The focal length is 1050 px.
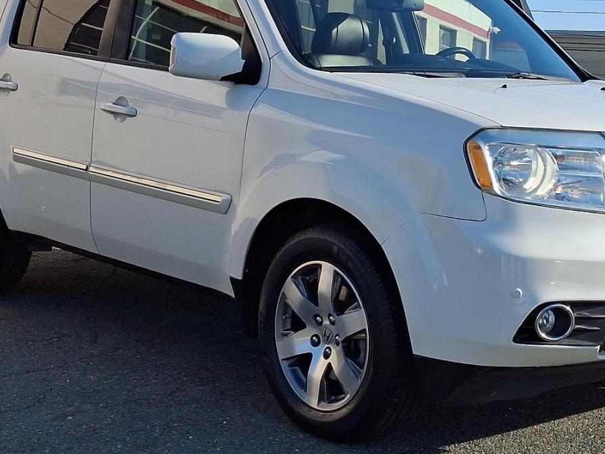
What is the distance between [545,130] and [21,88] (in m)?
2.92

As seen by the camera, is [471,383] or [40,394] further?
[40,394]

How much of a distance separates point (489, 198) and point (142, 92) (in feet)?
6.20

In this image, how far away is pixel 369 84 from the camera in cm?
387

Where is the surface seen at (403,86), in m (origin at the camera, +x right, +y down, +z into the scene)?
(0.38, -0.52, 3.89)

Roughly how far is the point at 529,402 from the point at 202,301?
91.8 inches

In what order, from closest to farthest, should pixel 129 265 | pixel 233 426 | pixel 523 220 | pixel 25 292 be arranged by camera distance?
pixel 523 220
pixel 233 426
pixel 129 265
pixel 25 292

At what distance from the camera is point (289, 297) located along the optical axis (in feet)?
13.0

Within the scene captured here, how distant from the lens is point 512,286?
3258mm

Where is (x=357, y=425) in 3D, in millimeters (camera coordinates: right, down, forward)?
(194, 694, 3702)

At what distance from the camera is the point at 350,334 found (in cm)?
373

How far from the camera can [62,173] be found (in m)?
5.06

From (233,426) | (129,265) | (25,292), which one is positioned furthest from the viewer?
(25,292)

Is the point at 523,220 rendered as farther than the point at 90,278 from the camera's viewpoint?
No

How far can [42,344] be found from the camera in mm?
5174

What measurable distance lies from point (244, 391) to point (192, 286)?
50 centimetres

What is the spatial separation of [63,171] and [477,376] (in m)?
2.47

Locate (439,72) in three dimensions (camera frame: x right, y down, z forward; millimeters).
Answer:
(579, -651, 4399)

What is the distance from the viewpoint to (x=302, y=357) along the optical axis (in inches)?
157

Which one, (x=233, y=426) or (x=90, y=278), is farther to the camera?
(x=90, y=278)

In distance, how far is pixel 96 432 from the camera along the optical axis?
156 inches

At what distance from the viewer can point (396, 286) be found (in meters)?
3.57

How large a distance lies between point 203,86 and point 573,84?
5.29ft
